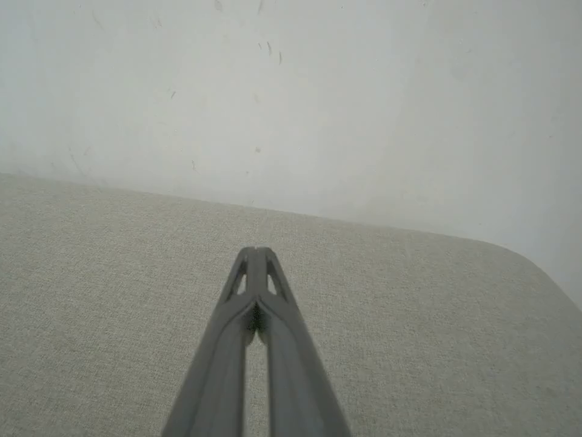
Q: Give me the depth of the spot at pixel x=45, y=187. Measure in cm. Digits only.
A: 42.1
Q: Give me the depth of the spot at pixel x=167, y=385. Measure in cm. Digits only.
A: 20.2
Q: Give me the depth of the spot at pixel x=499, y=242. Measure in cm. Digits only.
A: 60.7
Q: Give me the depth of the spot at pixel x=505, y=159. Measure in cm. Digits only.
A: 51.6
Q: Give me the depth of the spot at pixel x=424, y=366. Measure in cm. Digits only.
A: 25.8
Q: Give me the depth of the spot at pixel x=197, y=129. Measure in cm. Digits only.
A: 52.2
